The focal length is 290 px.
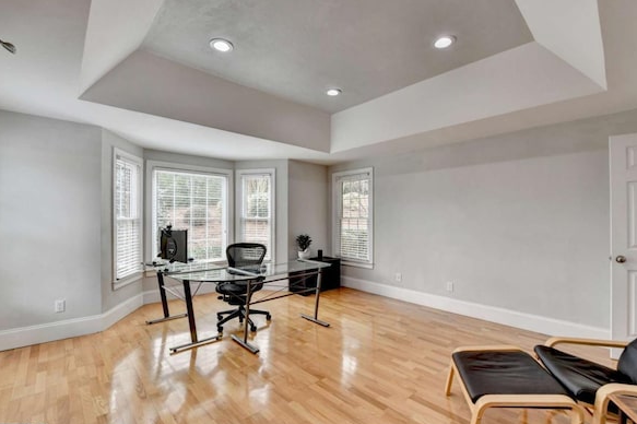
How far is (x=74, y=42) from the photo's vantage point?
1.91 meters

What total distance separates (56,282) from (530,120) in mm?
5381

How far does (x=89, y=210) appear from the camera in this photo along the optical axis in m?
3.39

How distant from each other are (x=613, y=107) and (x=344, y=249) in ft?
13.3

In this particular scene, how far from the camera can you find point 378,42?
102 inches

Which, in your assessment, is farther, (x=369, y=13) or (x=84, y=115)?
(x=84, y=115)

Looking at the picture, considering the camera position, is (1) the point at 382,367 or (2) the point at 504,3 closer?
(2) the point at 504,3

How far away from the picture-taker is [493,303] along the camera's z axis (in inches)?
143

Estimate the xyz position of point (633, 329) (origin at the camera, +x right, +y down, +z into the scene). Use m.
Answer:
(2.90, 1.08, 2.57)

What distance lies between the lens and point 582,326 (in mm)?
2992

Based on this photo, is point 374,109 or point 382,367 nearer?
point 382,367

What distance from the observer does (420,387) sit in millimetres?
2247

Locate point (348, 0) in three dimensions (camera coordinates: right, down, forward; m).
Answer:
(0.21, -1.50, 2.07)

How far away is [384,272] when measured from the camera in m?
4.88

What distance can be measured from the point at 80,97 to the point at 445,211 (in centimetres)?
432

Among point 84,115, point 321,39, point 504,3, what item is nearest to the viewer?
point 504,3

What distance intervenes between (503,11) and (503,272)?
2842 mm

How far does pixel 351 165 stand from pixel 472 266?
267cm

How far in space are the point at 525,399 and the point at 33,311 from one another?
4.32 meters

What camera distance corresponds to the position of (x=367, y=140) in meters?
3.98

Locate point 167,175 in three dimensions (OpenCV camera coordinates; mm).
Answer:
(-2392, -583, 4726)

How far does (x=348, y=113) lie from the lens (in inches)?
166

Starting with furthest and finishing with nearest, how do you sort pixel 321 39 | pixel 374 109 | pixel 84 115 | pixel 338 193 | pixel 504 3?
1. pixel 338 193
2. pixel 374 109
3. pixel 84 115
4. pixel 321 39
5. pixel 504 3
